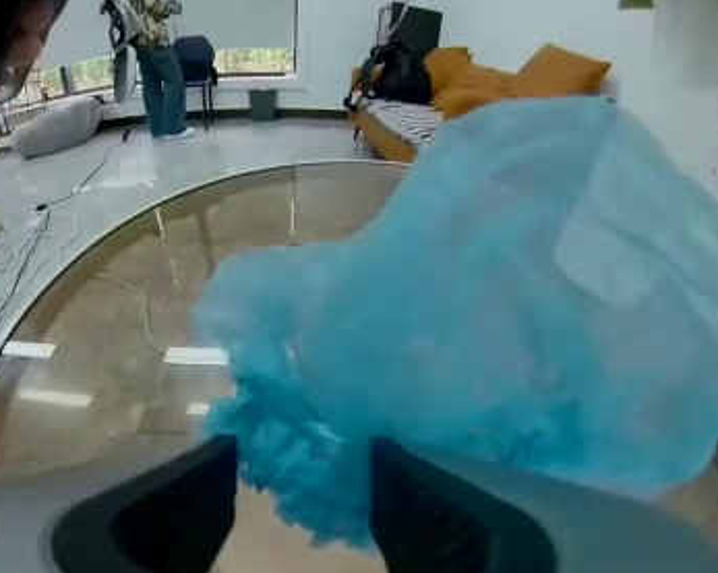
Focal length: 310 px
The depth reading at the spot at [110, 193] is 1.24 m.
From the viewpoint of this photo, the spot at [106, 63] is 2.06 m away.
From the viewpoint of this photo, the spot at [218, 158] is 1.78 m away.
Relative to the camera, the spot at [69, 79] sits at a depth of 2.01 m.
